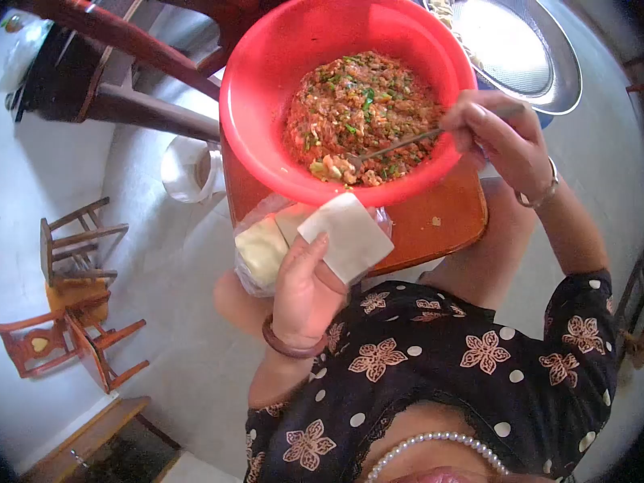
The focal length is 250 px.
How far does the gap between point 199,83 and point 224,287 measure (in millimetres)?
384

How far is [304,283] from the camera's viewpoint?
0.226m

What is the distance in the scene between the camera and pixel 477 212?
0.339 meters

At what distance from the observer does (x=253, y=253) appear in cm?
31.5

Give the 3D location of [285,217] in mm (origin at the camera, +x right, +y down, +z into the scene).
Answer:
(-45, -30, 304)

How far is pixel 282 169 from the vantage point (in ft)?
1.002

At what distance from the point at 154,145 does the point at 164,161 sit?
416 mm

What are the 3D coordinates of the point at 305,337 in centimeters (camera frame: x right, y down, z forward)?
(-1.7, 10.1, 24.5)

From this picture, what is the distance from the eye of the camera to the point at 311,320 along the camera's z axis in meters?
0.248

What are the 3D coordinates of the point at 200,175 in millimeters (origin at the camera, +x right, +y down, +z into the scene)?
(-481, -262, 873)

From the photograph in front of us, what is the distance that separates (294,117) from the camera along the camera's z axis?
31.9 centimetres

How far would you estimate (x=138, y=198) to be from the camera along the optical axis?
40.23 inches

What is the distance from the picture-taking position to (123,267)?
117.4 centimetres

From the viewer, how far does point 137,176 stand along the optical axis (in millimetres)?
1003
